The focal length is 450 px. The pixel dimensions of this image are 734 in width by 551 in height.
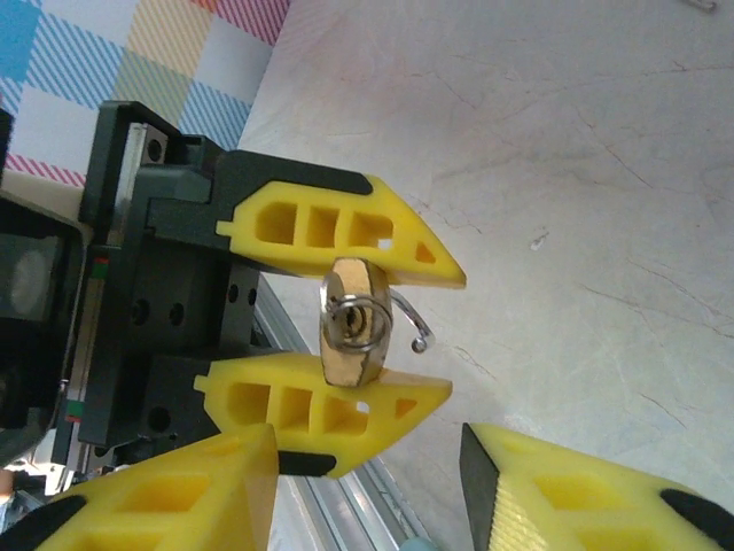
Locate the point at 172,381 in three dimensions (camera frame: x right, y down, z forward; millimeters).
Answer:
(-47, 26, 112)

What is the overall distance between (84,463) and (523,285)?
19.6 centimetres

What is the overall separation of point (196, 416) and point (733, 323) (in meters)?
0.180

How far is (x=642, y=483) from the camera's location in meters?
0.065

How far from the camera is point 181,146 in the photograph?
0.138 m

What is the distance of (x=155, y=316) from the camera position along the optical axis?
11.8 centimetres

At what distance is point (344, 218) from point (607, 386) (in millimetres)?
142

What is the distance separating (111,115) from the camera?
0.118 meters

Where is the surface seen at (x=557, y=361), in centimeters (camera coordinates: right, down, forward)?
(9.0, 3.8, 20.6)

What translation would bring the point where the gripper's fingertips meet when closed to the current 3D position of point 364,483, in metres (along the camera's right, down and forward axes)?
(0.000, 0.096, 0.192)

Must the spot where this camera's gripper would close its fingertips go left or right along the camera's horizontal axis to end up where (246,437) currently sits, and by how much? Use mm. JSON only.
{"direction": "left", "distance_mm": 23}

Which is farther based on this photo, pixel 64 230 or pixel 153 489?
pixel 64 230

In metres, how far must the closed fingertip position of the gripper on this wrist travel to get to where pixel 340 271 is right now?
0.039

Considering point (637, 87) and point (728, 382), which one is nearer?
point (728, 382)

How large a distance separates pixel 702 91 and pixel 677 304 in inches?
3.45

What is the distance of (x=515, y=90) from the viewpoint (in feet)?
0.845

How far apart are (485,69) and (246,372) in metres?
0.251

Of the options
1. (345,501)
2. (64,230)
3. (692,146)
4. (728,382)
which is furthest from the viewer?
(345,501)

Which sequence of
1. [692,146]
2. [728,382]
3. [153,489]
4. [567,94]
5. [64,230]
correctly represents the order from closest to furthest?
[153,489] → [64,230] → [728,382] → [692,146] → [567,94]

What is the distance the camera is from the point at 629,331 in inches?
7.27

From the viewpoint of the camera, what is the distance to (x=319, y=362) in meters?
0.124

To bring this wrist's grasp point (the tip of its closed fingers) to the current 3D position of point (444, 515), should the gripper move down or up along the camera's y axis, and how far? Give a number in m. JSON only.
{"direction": "down", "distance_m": 0.091}

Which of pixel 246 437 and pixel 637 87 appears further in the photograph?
pixel 637 87

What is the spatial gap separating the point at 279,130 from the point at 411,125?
0.247m

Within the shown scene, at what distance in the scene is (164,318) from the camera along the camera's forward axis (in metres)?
0.122

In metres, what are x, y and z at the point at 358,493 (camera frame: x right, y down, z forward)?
(-0.002, 0.137, 0.285)

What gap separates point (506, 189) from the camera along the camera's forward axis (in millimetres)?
249
